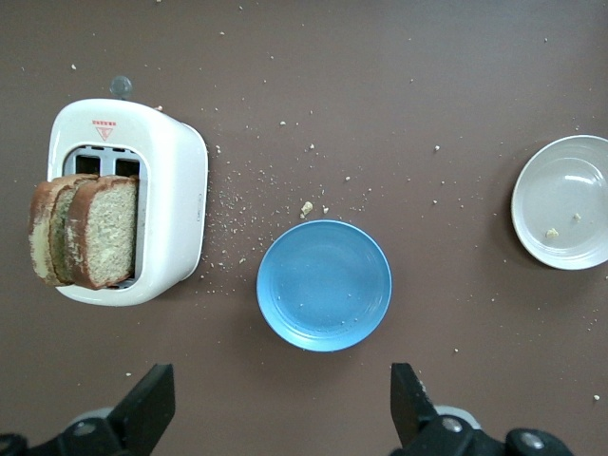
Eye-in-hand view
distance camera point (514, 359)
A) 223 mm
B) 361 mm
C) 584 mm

C) 584 mm

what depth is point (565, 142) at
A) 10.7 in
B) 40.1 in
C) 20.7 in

C) 20.7 in

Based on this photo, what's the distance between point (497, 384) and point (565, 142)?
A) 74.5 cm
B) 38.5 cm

B) 38.5 cm

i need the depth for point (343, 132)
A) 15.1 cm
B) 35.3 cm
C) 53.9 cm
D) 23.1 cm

C) 53.9 cm

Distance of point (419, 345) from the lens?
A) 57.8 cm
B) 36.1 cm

A) 57.8 cm

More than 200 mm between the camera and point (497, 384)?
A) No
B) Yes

B) Yes

